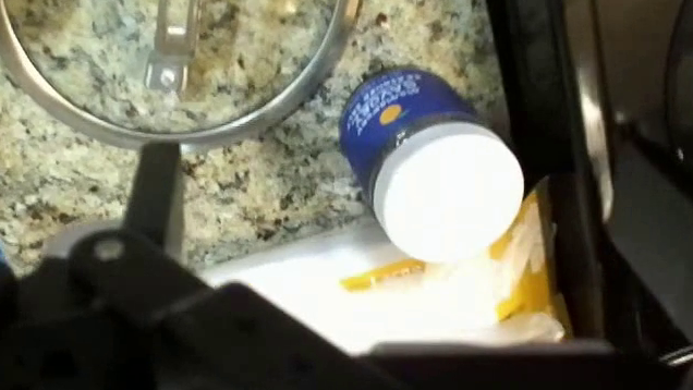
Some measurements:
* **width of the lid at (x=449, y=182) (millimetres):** 61
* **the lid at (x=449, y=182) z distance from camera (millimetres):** 332
